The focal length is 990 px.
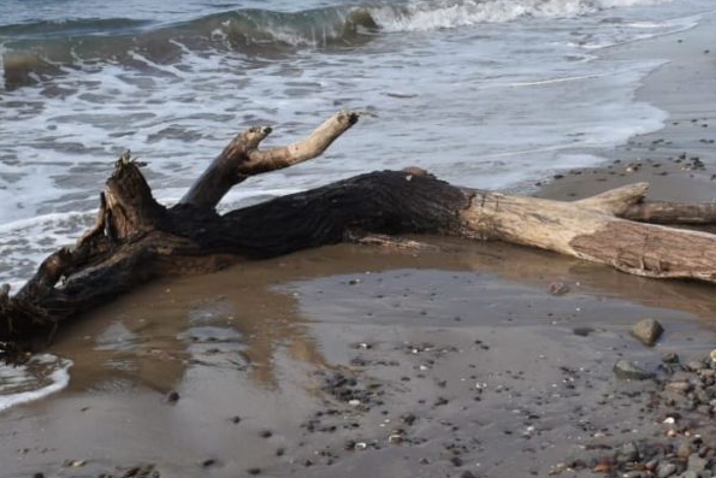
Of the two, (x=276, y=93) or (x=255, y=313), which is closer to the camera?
(x=255, y=313)

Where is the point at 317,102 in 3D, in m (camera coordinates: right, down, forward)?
(-0.44, -1.48, 10.84)

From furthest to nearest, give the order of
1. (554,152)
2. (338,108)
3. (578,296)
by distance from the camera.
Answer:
1. (338,108)
2. (554,152)
3. (578,296)

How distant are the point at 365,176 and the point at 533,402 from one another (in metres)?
2.62

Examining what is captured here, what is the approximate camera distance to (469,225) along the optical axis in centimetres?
647

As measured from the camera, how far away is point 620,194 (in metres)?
6.05

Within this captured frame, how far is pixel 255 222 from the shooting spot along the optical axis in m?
6.36

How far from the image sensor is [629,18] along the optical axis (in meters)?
16.0

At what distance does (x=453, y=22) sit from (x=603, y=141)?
25.5 feet

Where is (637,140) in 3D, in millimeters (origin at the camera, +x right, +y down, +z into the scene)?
(2451, -864, 8534)

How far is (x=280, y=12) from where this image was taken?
611 inches

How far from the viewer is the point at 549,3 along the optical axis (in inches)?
669

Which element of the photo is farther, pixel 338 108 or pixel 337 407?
pixel 338 108

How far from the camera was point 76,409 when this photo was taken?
4.69 m

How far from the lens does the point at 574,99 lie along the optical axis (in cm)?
1037

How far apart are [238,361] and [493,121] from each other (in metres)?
5.22

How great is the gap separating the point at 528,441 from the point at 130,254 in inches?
112

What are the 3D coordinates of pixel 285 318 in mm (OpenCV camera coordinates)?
(-393, 435, 5556)

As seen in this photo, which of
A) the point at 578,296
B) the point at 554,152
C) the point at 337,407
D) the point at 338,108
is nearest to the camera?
the point at 337,407

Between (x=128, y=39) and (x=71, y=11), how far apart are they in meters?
2.94

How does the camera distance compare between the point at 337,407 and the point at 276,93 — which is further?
the point at 276,93

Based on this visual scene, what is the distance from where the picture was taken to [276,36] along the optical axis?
14.6m

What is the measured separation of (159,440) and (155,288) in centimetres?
181
